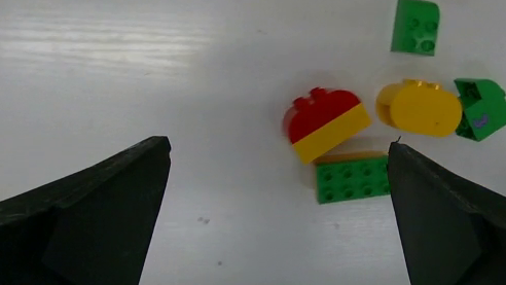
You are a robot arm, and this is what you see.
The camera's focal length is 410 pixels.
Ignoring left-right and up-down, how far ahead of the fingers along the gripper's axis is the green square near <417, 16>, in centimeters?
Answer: about 18.1 centimeters
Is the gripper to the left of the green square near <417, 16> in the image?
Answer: yes
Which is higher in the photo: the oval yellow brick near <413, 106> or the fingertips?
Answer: the oval yellow brick near <413, 106>
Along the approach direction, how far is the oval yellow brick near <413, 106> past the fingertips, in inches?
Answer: about 4.8 inches
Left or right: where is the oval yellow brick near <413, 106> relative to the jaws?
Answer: right
